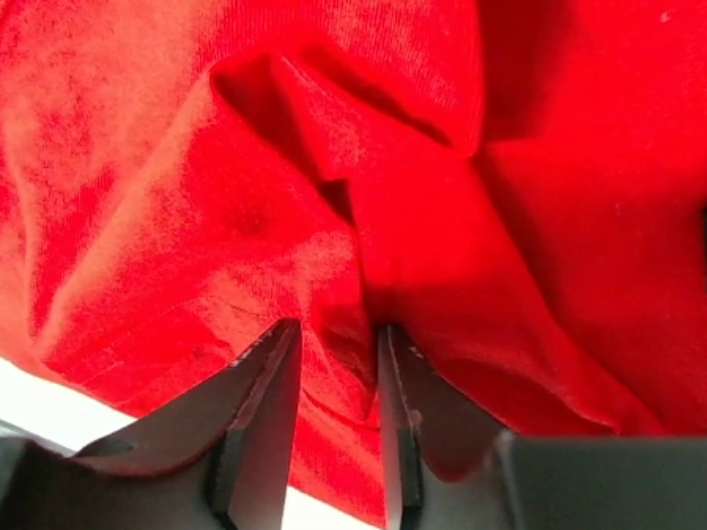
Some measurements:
Q1. Tell me the along-axis distance from the gripper's tips to the red cloth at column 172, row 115.
a: 1.5 cm
b: 6.7 cm
c: 3.1 cm
d: 14.3 cm
A1. c

Q2. In the photo, does the red cloth appear to the left of the hand?
a: No
b: Yes
A2. b

